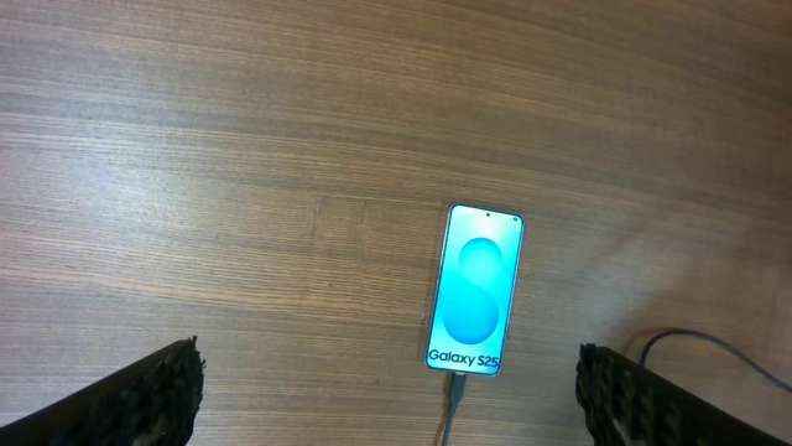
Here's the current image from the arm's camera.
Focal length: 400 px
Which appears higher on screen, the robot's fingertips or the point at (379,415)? the robot's fingertips
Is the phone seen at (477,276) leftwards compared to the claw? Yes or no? no
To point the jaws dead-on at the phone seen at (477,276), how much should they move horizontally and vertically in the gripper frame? right by 71 millimetres; down by 126 millimetres
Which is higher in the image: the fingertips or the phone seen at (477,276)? the phone seen at (477,276)
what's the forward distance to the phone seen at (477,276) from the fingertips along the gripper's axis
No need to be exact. 228 millimetres
